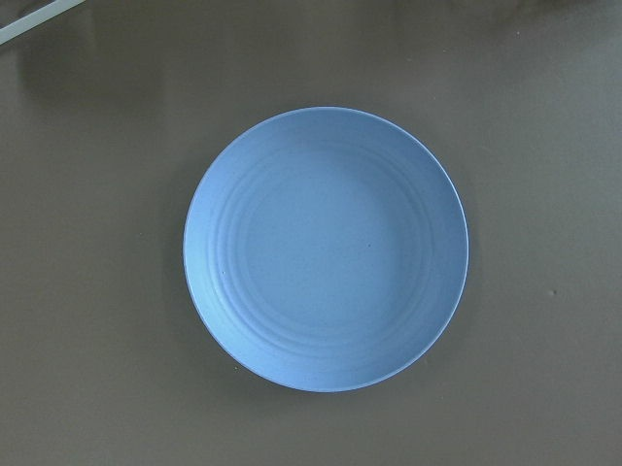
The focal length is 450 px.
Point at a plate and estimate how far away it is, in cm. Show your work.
Location: (326, 248)
Endpoints: (183, 249), (468, 249)
Apparent size = 468 - 183 = 285 px
Physical size ≈ 22.8 cm
Distance = focal length × physical size / apparent size = 450 × 22.8 / 285 = 36.0 cm
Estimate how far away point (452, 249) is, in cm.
36.9
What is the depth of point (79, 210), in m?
0.38
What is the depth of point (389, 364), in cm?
36.2
